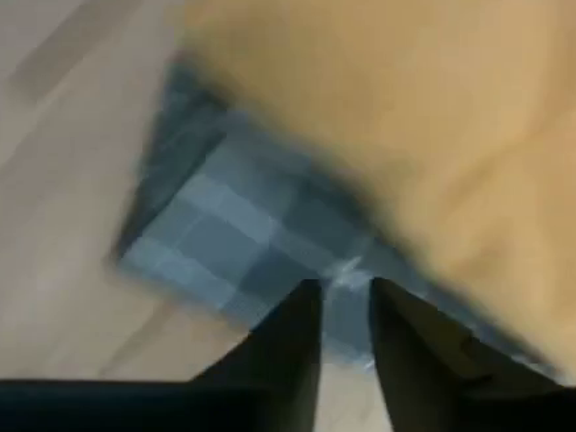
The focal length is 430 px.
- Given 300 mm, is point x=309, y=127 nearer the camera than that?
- yes
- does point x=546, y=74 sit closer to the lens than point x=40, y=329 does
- no
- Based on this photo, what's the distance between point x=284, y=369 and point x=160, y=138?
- 141 mm
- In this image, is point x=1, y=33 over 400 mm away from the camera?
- no
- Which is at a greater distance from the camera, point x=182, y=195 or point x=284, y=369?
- point x=182, y=195
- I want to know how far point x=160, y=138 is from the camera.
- 179 mm
